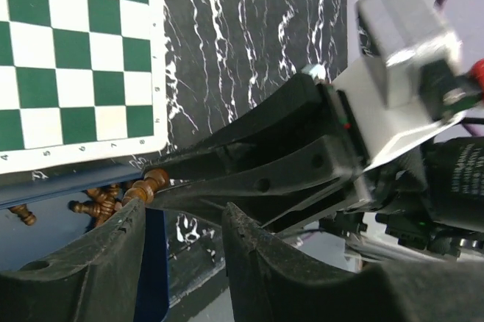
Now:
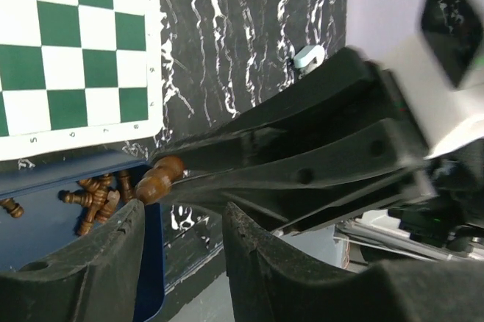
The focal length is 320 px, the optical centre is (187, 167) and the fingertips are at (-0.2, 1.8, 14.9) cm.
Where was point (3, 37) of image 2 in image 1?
[22, 61]
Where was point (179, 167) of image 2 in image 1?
[164, 178]
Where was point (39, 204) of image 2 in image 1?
[50, 212]
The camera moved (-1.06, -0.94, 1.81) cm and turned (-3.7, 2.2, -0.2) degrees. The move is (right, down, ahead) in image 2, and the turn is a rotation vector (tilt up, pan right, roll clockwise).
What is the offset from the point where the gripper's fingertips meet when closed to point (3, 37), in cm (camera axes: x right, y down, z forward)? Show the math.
Same point in image 1: (22, 61)
Lens distortion: small
With the camera's turn undone = (22, 61) rotated by (3.7, -2.2, 0.2) degrees = (2, 34)
Disparity in y = 34 - 37 = -3 px, too small to triangulate
Depth ≈ 25.2 cm
Right of the camera ≈ -14.7 cm
Down from the camera ≈ -10.4 cm
From the fingertips = (right, down, depth) - fingertips = (-14.7, -10.4, 25.2) - (-0.2, 1.8, 14.9) = (-14.5, -12.2, 10.3) cm
Would the fingertips close on that exact spot? no
